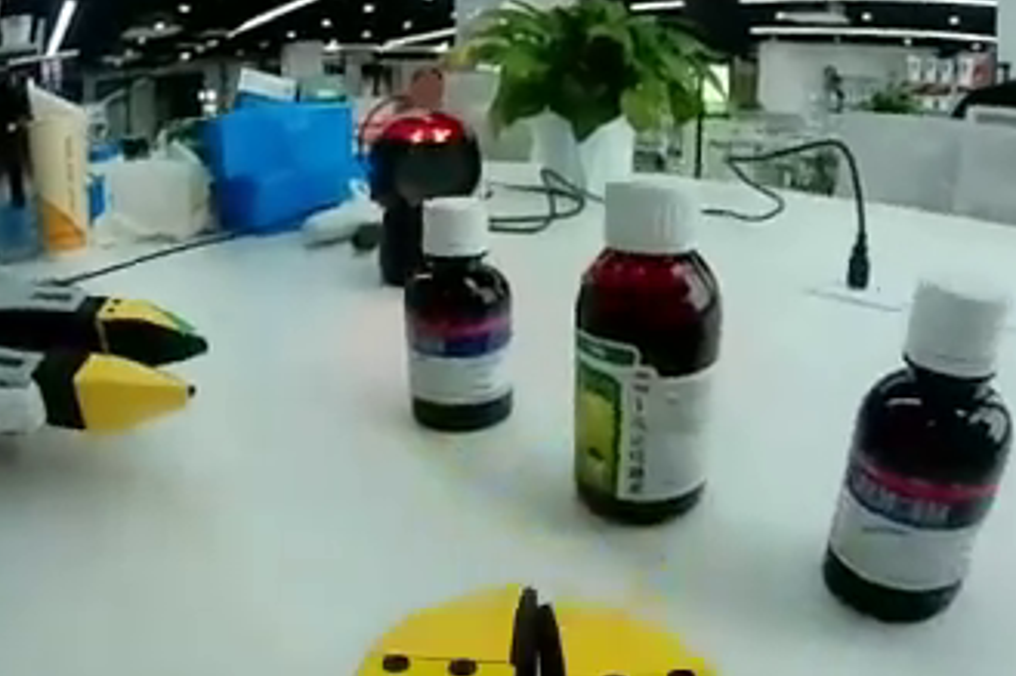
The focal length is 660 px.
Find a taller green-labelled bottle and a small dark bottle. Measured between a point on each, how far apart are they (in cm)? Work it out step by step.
Taller green-labelled bottle: at (646, 350), depth ≈ 19.6 cm
Small dark bottle: at (461, 319), depth ≈ 27.2 cm
Offset in the image plane ≈ 6.8 cm
Depth offset = 27.2 − 19.6 = 7.6 cm
Distance = √(offset in the image plane² + depth offset²) = √(6.8² + 7.6²) = 10.2 cm
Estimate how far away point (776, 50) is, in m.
5.22
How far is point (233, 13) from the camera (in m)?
5.26
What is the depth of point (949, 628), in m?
0.15
